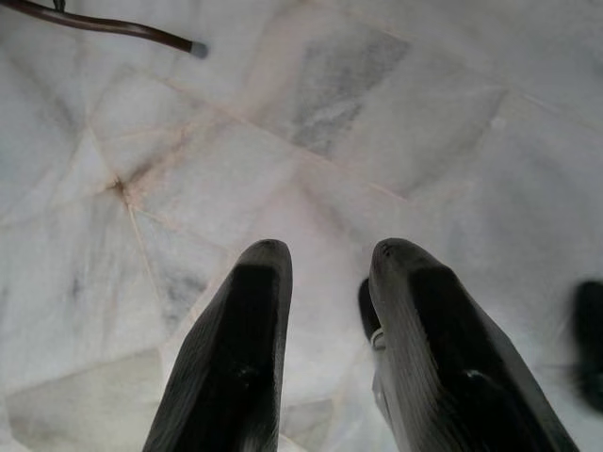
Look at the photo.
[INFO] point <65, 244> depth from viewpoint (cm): 78.0
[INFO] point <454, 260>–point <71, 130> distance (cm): 81.2
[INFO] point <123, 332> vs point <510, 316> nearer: point <510, 316>
